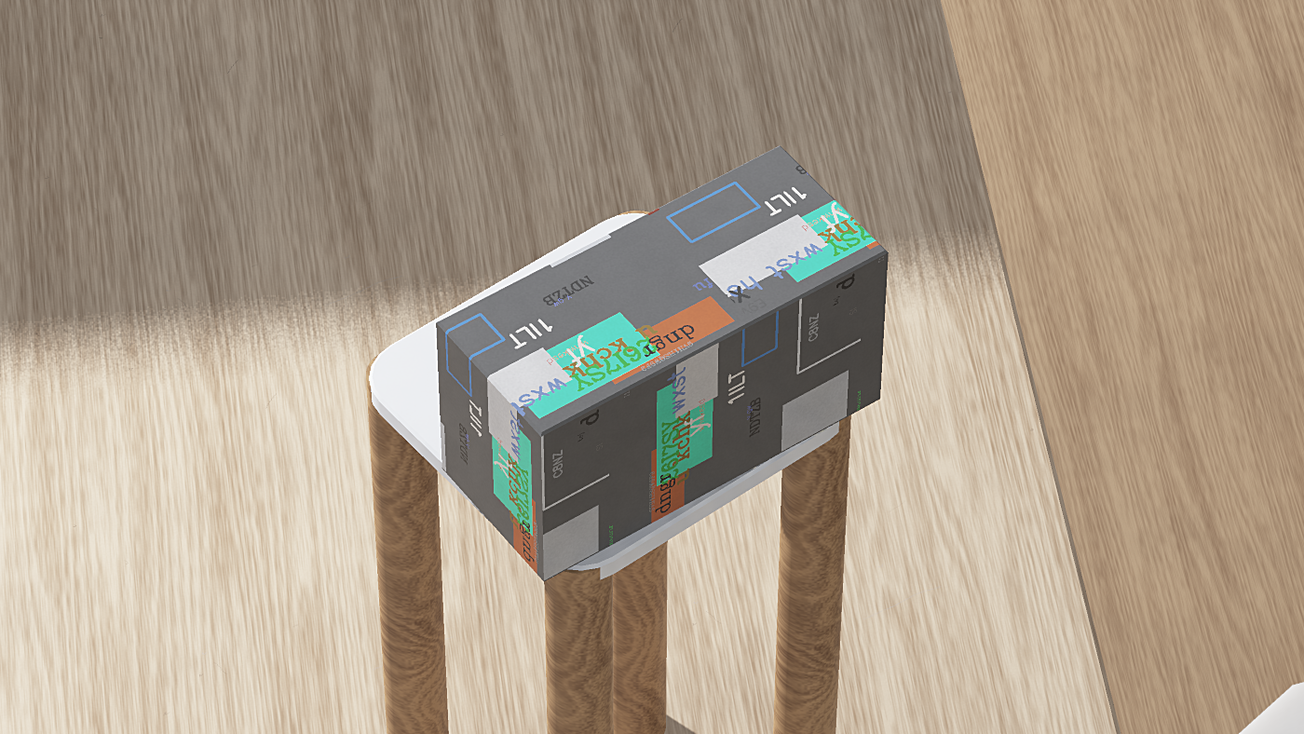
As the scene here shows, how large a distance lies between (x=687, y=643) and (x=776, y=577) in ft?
0.145

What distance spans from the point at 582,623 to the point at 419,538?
9.9cm

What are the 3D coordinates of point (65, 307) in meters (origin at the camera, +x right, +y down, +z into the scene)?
(-0.223, -0.022, 1.955)

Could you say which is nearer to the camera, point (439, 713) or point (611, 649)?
point (611, 649)

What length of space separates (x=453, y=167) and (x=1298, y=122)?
1.330m

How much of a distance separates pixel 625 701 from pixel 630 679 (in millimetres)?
13

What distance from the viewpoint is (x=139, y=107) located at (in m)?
2.025

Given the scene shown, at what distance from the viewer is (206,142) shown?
201.3 cm

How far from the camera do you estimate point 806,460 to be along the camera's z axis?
62.74 inches

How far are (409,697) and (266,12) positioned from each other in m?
0.447

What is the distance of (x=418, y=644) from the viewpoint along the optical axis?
1677mm

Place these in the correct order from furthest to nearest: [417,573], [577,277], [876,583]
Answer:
[876,583]
[417,573]
[577,277]

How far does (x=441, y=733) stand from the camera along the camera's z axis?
67.68 inches

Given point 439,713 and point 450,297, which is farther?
point 450,297

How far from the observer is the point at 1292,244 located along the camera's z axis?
3171 mm

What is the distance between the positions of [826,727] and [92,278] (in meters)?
0.410

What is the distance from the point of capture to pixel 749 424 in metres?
1.549

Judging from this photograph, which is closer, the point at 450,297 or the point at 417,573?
the point at 417,573

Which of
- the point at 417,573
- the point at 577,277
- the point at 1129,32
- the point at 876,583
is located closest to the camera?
the point at 577,277

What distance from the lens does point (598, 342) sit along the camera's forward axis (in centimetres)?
151.0

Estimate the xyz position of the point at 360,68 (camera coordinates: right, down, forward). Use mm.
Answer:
(-115, -118, 2040)

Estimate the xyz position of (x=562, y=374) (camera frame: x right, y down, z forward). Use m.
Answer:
(-0.026, 0.002, 1.501)

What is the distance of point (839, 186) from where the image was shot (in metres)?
1.998
